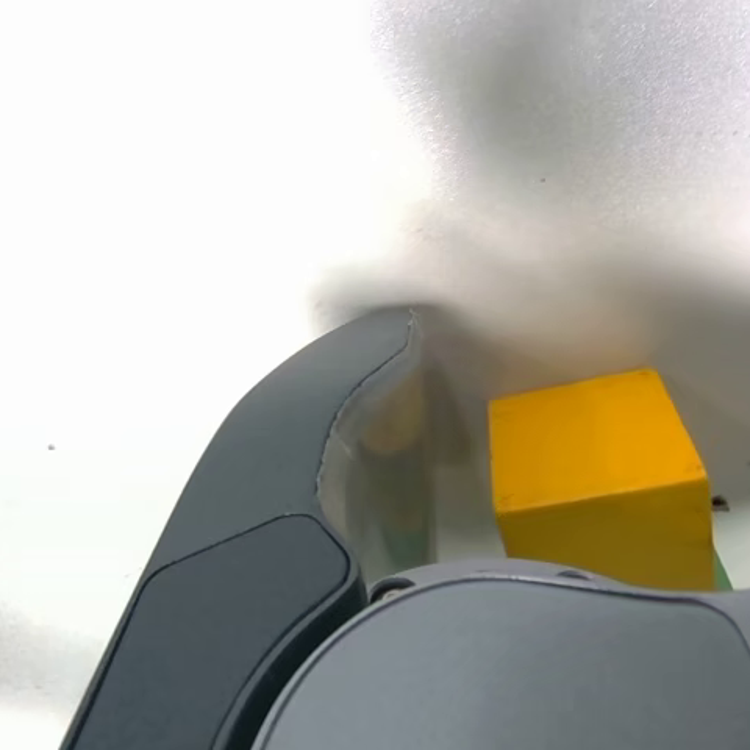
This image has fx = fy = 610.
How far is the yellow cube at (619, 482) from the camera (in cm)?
11.2
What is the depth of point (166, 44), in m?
0.12
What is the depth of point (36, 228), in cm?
13.7
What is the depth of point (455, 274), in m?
0.14
